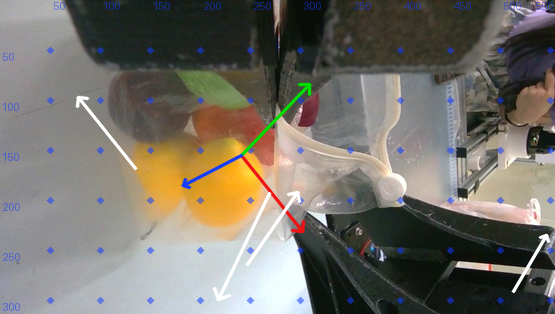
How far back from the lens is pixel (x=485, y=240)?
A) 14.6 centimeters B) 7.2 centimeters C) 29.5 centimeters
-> A
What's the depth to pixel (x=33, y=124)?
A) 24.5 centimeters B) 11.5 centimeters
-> A
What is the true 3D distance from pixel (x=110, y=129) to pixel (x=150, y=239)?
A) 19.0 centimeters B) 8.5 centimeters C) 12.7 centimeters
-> C
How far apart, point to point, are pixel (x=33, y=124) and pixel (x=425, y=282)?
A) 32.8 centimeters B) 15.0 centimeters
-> A
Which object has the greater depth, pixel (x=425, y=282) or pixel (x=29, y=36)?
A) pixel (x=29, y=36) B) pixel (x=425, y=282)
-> A
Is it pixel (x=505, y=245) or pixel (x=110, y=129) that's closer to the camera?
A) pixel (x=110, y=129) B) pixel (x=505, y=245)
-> B
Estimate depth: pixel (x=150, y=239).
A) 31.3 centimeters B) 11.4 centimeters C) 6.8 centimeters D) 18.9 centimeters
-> A
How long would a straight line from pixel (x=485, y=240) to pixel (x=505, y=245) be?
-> 0.9 centimeters
